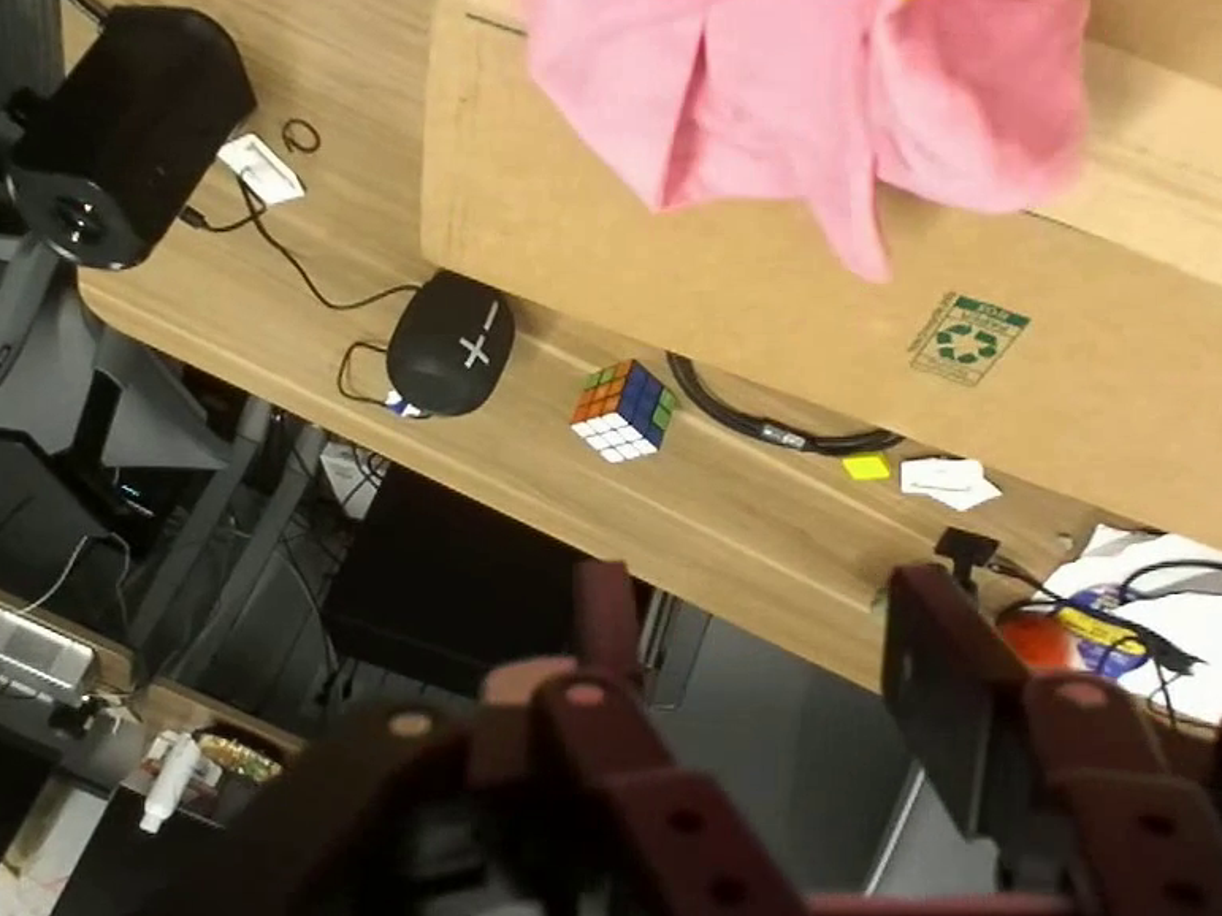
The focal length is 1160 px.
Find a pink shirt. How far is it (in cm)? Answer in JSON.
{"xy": [786, 76], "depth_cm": 35.8}
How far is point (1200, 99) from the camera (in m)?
0.343
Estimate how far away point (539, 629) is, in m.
2.515
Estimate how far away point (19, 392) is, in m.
1.734
